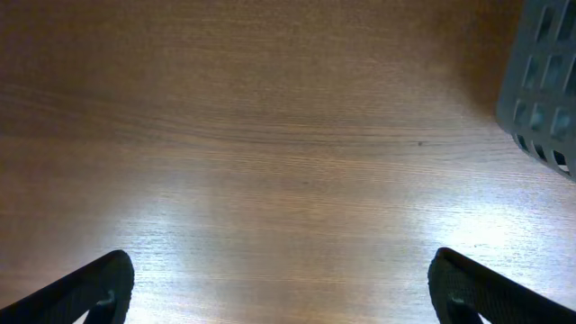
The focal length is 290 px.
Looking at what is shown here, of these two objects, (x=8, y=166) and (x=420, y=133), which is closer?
(x=420, y=133)

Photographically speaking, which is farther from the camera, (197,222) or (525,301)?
(197,222)

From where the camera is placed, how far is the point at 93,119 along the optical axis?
31.1 cm

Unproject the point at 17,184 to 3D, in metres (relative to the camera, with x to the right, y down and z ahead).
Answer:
(-0.320, 0.026, 0.341)

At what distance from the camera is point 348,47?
10.98 inches

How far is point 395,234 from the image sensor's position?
1.128ft

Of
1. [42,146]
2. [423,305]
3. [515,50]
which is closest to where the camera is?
[515,50]

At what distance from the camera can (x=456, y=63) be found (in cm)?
28.0

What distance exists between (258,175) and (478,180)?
9.52 inches

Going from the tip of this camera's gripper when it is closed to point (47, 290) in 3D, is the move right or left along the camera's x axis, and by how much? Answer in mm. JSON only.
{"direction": "left", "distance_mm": 54}

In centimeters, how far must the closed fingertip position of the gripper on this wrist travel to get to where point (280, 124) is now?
22.4

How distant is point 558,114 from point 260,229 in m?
0.290

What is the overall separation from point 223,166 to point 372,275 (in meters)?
0.228

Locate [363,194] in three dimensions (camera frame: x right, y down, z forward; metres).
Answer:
(0.083, 0.036, 0.329)

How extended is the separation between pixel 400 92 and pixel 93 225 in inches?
15.21

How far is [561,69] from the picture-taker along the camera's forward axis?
20.3 centimetres

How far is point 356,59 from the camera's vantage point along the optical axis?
283 mm

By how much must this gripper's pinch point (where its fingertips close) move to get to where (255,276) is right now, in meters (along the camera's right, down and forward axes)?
(-0.042, 0.111, 0.276)

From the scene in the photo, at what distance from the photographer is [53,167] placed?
0.332 metres

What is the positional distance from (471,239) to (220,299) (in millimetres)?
322

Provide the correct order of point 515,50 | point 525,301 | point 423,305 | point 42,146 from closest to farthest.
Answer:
point 525,301
point 515,50
point 42,146
point 423,305

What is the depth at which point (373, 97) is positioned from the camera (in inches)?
11.56

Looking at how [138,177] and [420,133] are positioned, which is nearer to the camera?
[420,133]

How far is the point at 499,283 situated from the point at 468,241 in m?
0.324

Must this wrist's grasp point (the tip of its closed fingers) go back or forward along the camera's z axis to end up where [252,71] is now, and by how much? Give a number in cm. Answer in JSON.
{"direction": "forward", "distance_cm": 19.5}

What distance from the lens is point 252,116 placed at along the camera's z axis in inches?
11.98

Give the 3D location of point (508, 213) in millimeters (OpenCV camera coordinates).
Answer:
(250, 58, 330)
